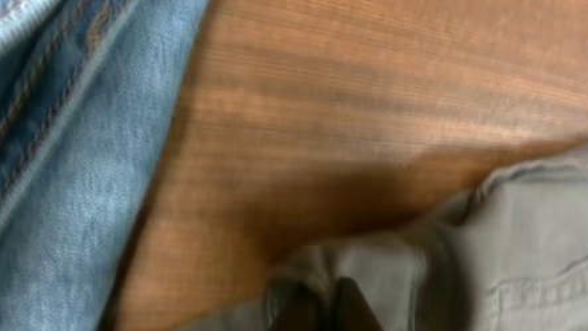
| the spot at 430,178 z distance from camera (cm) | 15 |
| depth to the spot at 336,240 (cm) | 14 |
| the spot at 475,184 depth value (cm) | 16 |
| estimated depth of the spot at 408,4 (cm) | 14 |
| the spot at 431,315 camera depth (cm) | 15 |
